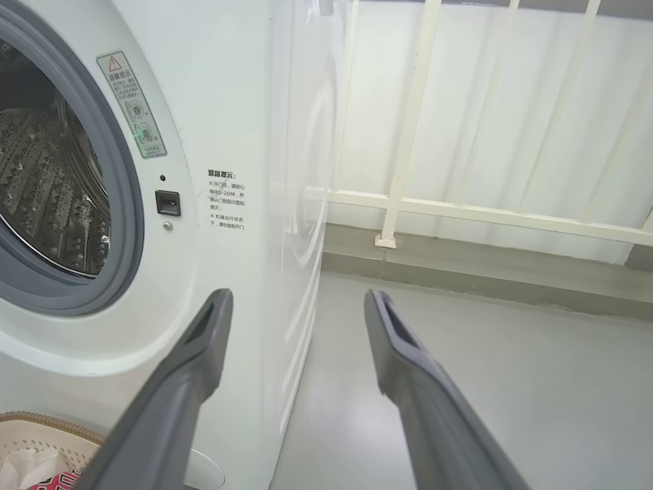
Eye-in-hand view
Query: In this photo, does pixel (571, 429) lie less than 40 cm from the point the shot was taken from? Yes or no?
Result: No
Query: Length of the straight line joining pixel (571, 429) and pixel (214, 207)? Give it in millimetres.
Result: 895 mm
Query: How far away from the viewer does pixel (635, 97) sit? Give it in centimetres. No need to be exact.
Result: 112 cm
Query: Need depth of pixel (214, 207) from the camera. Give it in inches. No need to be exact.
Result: 11 in
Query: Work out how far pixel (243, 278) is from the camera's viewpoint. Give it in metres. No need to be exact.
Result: 0.31 m
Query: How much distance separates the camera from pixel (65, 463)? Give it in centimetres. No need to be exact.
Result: 45 cm
